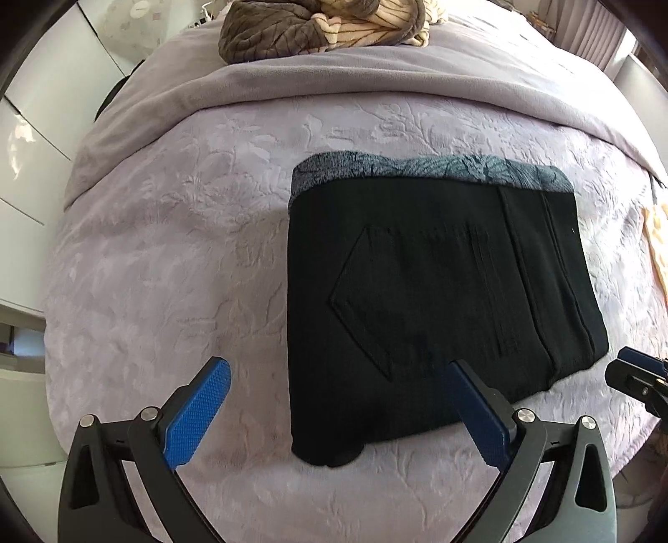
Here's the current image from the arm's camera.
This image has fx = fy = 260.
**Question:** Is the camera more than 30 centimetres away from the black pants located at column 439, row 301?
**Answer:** No.

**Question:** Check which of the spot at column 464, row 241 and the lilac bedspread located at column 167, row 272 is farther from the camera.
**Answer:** lilac bedspread located at column 167, row 272

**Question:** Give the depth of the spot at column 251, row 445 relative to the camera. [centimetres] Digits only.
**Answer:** 18.6

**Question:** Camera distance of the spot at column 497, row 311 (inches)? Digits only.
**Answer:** 5.8

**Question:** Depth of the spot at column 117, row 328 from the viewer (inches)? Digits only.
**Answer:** 8.9

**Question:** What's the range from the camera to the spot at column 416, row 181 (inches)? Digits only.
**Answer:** 6.4

